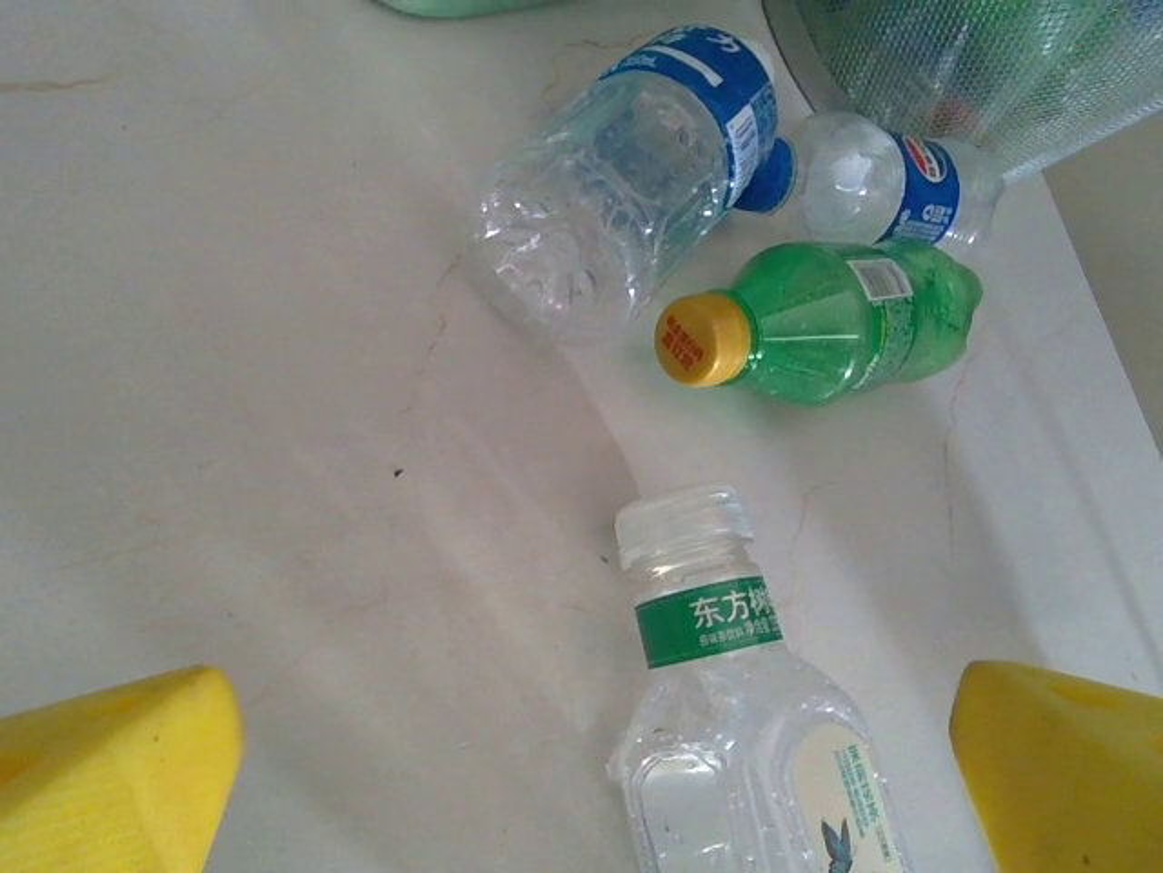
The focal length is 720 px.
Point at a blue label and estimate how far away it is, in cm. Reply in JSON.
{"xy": [704, 59], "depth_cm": 23.3}
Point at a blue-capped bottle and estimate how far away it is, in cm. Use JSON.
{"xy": [607, 195], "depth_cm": 19.4}
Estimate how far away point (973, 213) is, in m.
0.334
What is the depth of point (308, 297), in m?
0.199
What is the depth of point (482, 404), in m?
0.220
